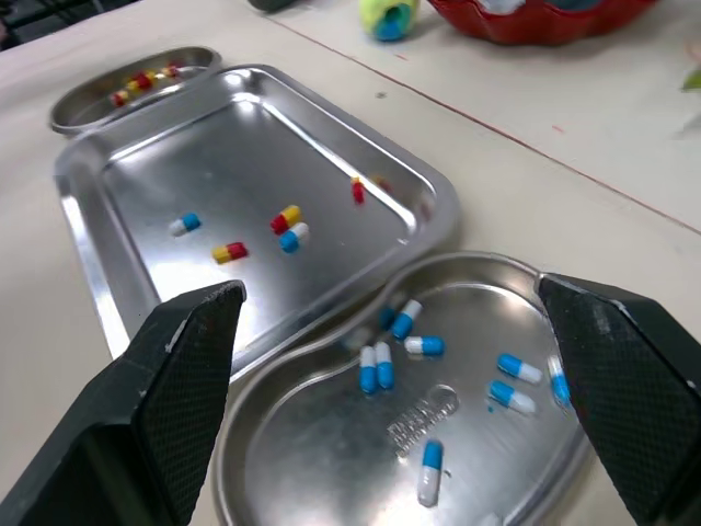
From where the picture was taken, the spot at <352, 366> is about 0.210m away.
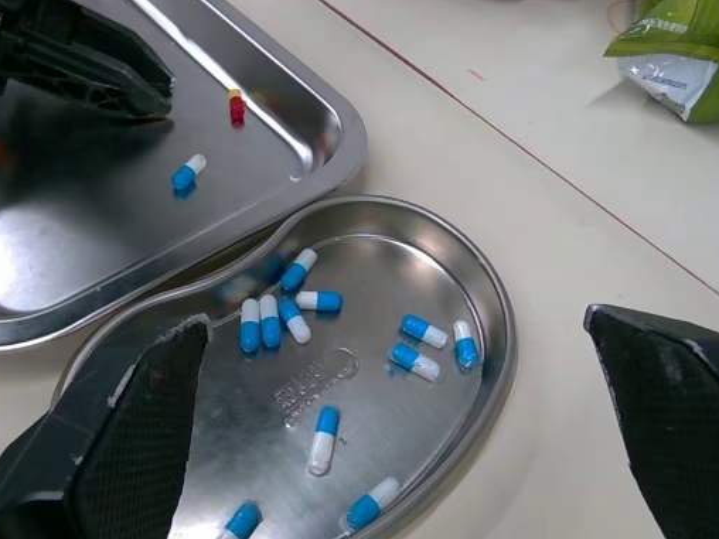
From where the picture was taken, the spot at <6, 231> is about 0.229m away.
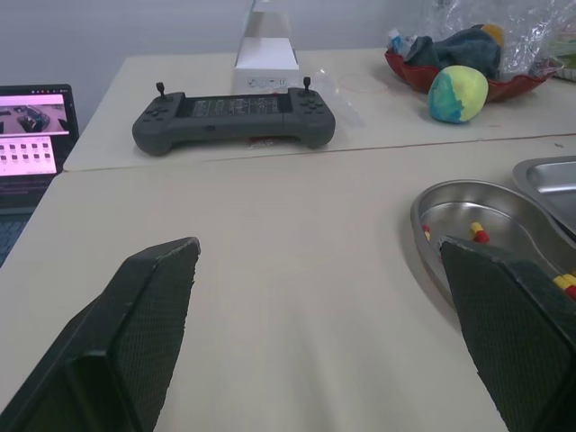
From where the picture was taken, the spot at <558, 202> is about 0.326m away.
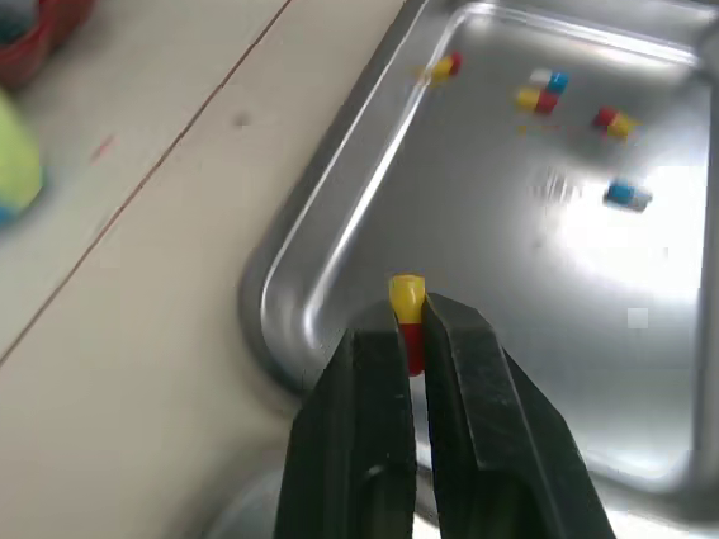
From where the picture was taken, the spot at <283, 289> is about 0.199m away.
